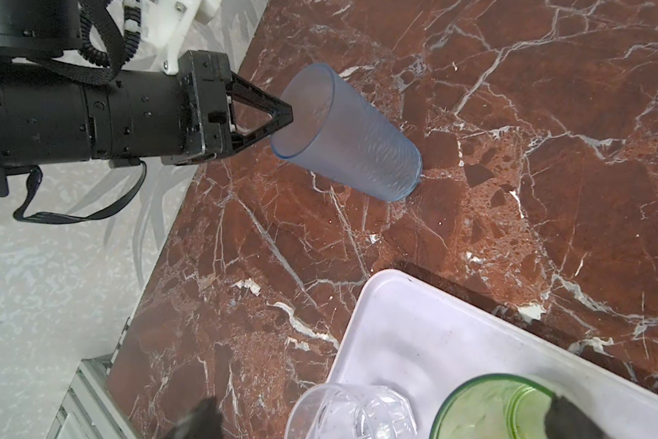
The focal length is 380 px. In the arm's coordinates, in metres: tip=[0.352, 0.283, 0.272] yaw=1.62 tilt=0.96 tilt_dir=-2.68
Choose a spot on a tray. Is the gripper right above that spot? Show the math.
Tray: pixel (421, 341)
Spot straight below the gripper: (504, 391)
Offset right in the picture ≈ -0.105 m
Offset up in the picture ≈ 0.031 m
Picture right, in the arm's axes = (cos(yaw), sin(yaw)) = (cos(1.62), sin(1.62)) = (-0.049, 0.999)
Picture up, in the arm's axes = (-sin(yaw), cos(yaw)) = (-0.999, -0.049)
Move = offset right * picture right + offset up * picture up = -0.105 * (-0.049, 0.999) + 0.031 * (-0.999, -0.049) = (-0.026, -0.106) m
Goal = tip + move = (0.352, 0.283) + (-0.026, -0.106) = (0.326, 0.177) m
Length of the move = sqrt((-0.026)^2 + (-0.106)^2) = 0.109 m
Lined up (within 0.02 m)? 0.109 >= 0.02, so no
